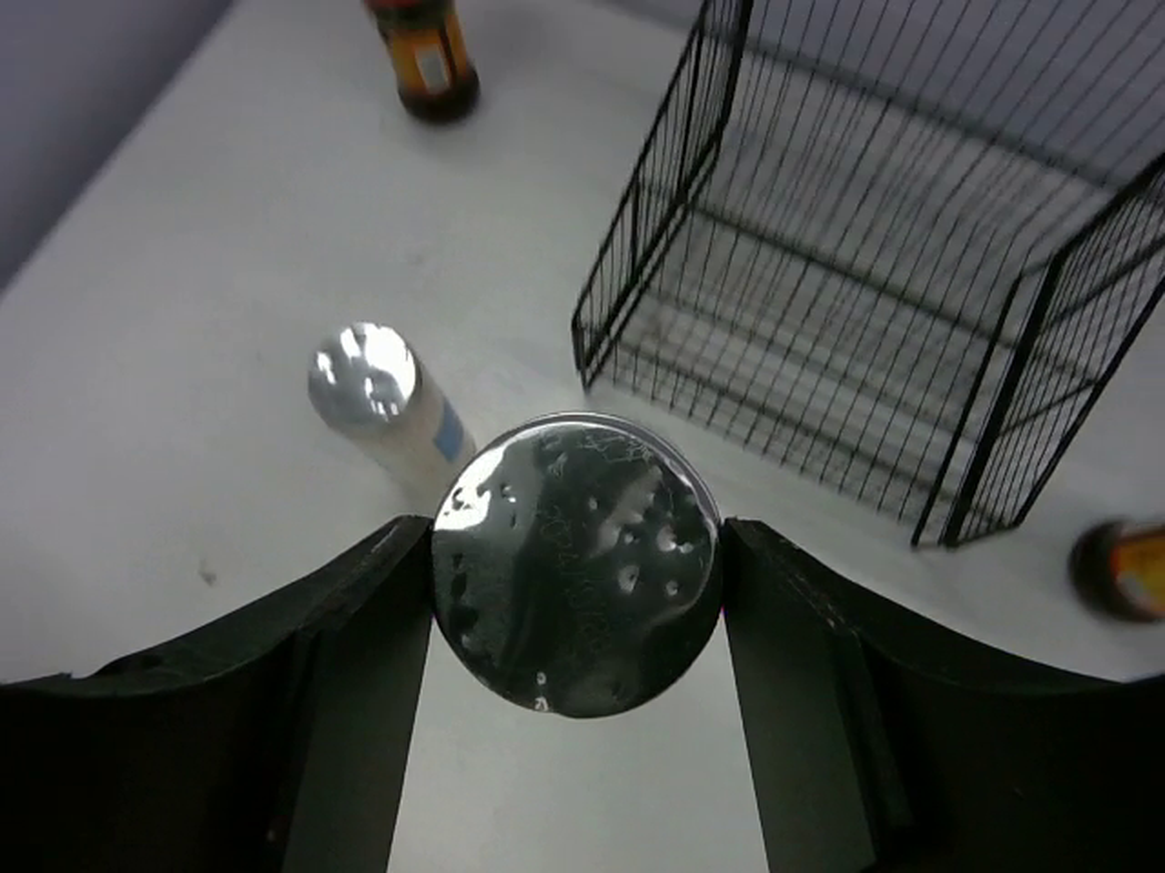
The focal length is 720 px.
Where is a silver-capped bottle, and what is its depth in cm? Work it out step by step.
Location: (577, 602)
Endpoints: (577, 413), (577, 717)
Apparent size = 717 − 413 = 304 px
Physical size ≈ 5.6 cm
Depth = focal length × physical size / apparent size = 720 × 5.6 / 304 = 13.3 cm
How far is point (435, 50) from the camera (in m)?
0.515
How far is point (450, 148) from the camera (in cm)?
57.9
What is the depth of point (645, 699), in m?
0.131
